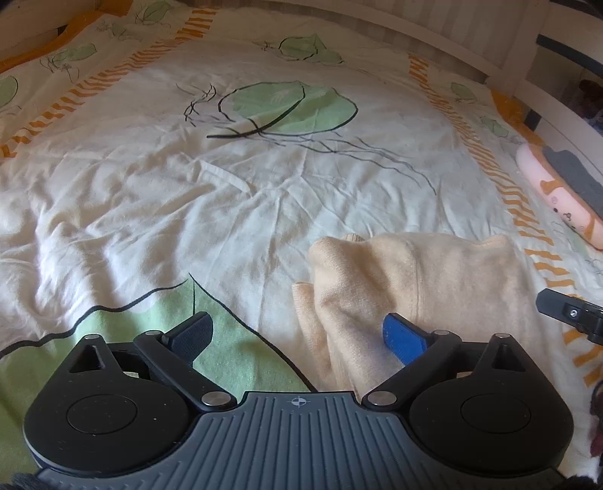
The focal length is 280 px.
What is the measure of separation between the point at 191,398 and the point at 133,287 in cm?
13.1

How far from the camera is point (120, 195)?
0.721 ft

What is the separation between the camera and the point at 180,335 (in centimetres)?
9.8

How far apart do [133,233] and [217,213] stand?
0.075m

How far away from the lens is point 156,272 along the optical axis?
6.91 inches

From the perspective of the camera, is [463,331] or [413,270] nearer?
[463,331]

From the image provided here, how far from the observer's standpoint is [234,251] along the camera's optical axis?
0.203 metres

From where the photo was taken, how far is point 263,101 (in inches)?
16.83

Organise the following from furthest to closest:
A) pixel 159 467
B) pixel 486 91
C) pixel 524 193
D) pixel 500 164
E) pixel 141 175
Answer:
pixel 486 91
pixel 500 164
pixel 524 193
pixel 141 175
pixel 159 467

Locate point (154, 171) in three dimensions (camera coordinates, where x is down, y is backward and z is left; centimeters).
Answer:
(-8.2, -25.1, 14.6)

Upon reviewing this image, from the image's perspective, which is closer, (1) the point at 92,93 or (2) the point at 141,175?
(2) the point at 141,175

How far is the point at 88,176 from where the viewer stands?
22.4 cm

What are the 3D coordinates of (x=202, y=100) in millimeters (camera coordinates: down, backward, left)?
(-249, -394, 156)

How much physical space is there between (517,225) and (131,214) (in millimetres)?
491

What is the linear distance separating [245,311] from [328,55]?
916mm

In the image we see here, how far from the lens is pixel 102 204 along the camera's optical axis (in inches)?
8.16

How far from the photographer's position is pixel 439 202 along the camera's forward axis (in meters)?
0.308

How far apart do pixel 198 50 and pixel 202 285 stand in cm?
74.0

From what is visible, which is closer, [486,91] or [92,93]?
[92,93]

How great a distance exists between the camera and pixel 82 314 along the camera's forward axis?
13.7 cm

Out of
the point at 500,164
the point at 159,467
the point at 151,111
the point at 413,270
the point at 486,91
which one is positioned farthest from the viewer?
the point at 486,91

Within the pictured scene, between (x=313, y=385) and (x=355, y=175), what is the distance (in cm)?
23.7

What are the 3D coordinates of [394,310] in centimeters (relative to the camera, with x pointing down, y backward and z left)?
(3.5, -15.7, -5.7)
